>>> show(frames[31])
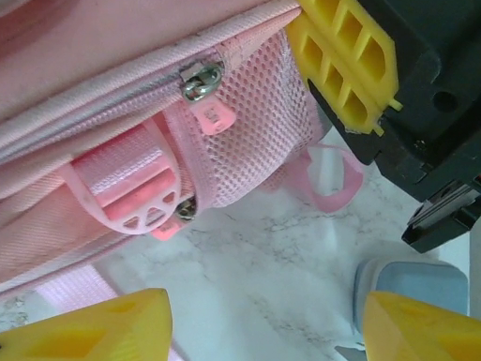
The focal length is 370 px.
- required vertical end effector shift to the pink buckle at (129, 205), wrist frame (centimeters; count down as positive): -1.1
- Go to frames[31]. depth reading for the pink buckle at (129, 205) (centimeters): 11.9
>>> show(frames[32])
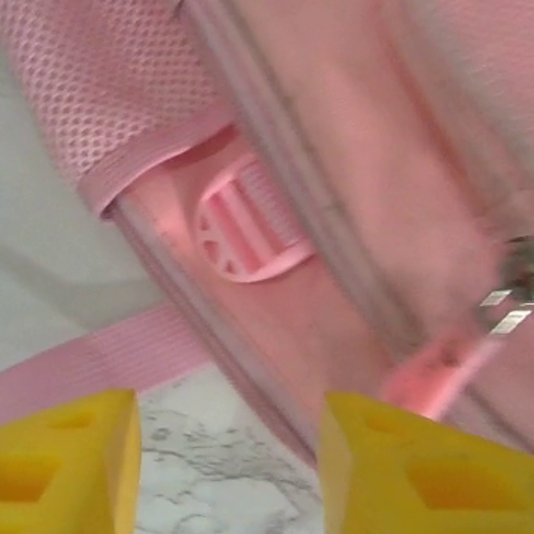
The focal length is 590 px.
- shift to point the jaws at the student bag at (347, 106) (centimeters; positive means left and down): -2.6, -3.3
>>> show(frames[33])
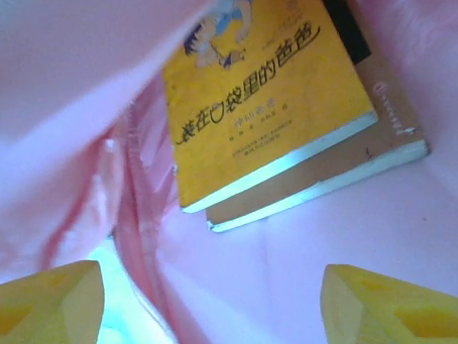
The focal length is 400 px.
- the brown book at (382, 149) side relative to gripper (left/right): right
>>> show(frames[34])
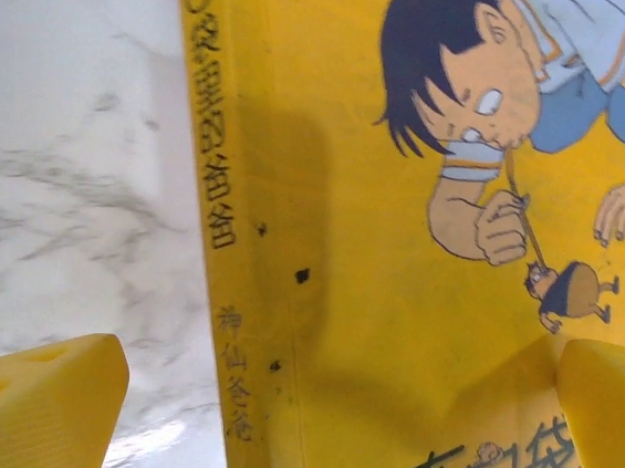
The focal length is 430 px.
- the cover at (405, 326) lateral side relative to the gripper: right
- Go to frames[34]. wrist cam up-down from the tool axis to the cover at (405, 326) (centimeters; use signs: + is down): -1.7
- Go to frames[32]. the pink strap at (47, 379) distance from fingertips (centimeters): 11.1
